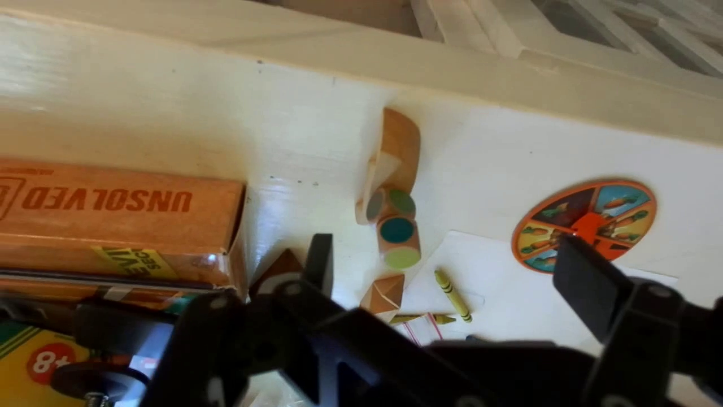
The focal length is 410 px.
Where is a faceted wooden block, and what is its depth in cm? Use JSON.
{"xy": [384, 295], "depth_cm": 30.2}
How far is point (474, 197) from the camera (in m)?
0.26
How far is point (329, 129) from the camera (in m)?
0.21
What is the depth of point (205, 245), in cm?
20.0
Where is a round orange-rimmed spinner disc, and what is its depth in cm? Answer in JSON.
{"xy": [632, 198], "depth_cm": 25.8}
